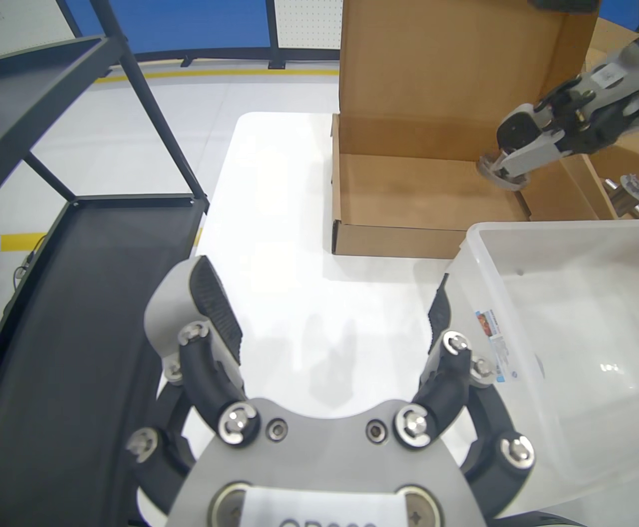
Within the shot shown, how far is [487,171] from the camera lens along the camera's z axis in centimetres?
22.9

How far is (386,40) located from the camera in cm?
28.7

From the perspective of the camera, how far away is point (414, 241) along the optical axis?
0.274 metres

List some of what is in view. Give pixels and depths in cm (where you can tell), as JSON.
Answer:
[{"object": "black shelf rack", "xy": [75, 300], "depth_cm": 48.9}, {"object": "clear plastic bin", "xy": [549, 300]}, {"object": "box", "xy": [399, 199], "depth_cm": 35.4}]

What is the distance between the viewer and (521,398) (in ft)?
0.532

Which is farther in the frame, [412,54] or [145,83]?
[145,83]

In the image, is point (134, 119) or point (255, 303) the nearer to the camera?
point (255, 303)

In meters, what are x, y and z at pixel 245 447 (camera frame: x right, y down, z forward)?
(-0.017, 0.046, 0.059)

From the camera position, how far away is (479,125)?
353 millimetres

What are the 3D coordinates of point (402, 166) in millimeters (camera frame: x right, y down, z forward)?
(145, -162, 388)

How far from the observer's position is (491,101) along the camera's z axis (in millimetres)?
330

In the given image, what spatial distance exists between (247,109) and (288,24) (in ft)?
2.440

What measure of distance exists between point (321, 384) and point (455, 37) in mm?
450

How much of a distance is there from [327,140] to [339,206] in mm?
232

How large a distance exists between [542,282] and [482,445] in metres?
0.330

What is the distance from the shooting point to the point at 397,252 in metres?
0.295

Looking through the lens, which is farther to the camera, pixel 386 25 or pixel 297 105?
pixel 297 105

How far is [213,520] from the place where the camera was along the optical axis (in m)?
0.048
